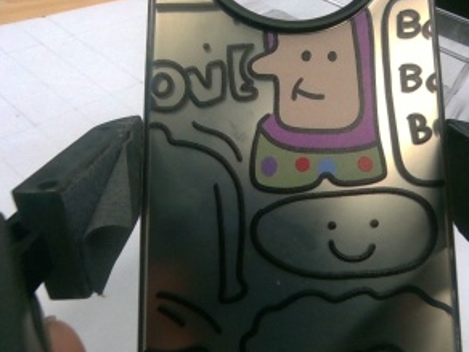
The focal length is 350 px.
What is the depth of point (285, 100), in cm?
8.5
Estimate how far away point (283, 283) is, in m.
0.08
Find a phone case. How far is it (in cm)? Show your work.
Location: (299, 253)
Opposite edges: (145, 159), (440, 159)
Span in the image = 440 - 145 = 295 px
True span ≈ 7.2 cm
Depth = focal length × true span / span in the image = 350 × 7.2 / 295 = 8.5 cm
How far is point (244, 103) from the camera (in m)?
0.09
